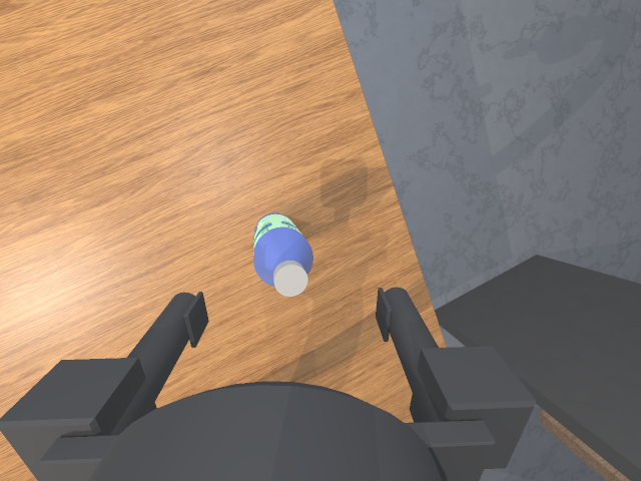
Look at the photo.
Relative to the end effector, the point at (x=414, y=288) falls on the right.
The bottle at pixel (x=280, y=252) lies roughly 13.7 centimetres from the fingertips.
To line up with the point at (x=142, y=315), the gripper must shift left.
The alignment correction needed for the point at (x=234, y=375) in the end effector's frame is 12.8 centimetres to the left and 32.7 centimetres down.
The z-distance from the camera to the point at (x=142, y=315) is 41.9 centimetres.
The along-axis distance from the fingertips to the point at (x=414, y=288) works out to 32.6 centimetres.
